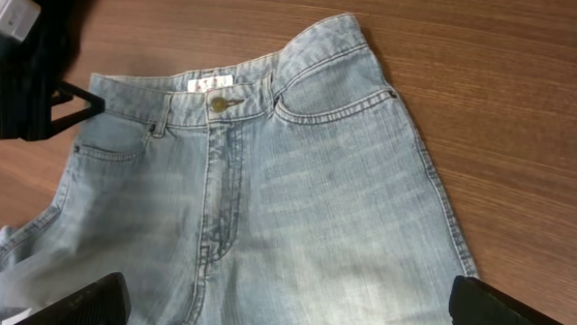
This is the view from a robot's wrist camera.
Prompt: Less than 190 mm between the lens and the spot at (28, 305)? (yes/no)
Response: no

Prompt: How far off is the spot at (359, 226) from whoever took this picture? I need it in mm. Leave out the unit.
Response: 294

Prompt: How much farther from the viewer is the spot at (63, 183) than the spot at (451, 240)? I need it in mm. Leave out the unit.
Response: 145

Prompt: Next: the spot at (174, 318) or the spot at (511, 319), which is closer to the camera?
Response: spot at (511, 319)

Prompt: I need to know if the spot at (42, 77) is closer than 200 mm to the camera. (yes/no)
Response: no

